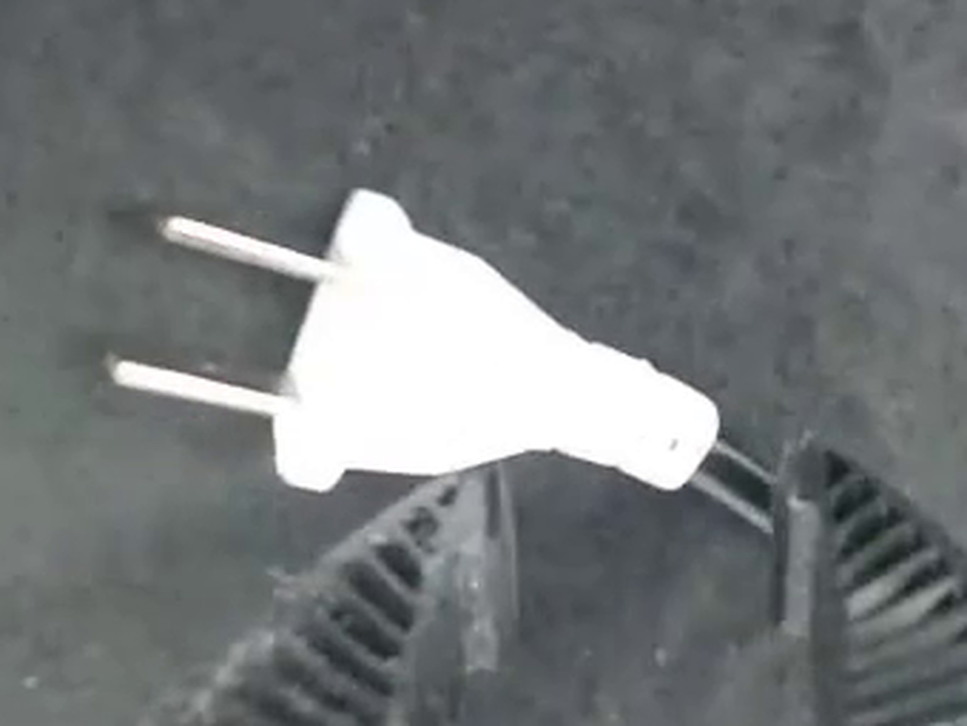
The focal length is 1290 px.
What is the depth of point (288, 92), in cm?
10.6
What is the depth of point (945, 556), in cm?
10.9
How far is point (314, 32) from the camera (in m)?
0.105
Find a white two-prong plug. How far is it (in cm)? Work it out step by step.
Location: (439, 377)
Opposite edges: (355, 470), (479, 260)
Size in the image = √((479 − 355)² + (470 − 260)²) = 244 px
Real size ≈ 2.4 cm
Depth = focal length × real size ÷ size in the image = 1290 × 2.4 ÷ 244 = 12.7 cm
